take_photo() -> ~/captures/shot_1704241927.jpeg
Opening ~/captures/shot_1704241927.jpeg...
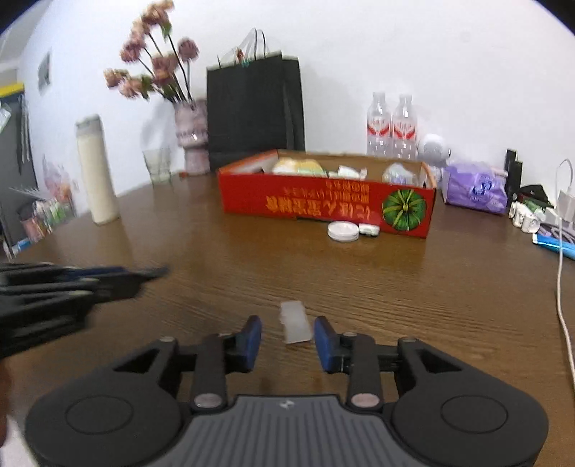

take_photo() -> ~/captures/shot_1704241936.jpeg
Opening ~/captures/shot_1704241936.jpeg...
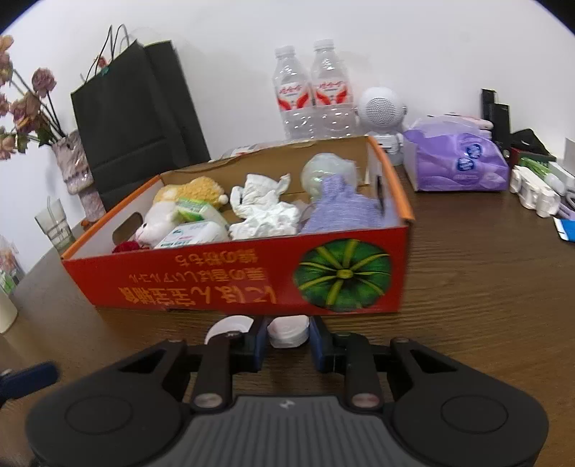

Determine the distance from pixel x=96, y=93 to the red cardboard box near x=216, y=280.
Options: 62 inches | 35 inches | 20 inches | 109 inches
20 inches
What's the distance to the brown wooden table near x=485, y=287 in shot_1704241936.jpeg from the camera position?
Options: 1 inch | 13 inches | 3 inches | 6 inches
6 inches
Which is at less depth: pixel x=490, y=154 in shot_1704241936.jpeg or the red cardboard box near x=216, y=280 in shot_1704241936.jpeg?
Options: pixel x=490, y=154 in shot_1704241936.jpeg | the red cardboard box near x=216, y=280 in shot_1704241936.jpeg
the red cardboard box near x=216, y=280 in shot_1704241936.jpeg
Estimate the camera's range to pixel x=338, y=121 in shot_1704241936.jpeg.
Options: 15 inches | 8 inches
15 inches
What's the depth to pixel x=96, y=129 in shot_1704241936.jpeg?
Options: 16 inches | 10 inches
16 inches
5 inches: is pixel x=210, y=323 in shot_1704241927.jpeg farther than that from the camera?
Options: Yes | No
Yes
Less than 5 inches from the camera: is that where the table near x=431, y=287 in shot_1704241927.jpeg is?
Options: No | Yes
No
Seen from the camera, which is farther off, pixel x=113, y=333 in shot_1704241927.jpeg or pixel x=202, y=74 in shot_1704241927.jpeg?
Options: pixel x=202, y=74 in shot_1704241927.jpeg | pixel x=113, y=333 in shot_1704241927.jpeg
pixel x=202, y=74 in shot_1704241927.jpeg
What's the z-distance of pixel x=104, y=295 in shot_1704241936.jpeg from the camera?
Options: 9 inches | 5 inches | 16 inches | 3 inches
9 inches
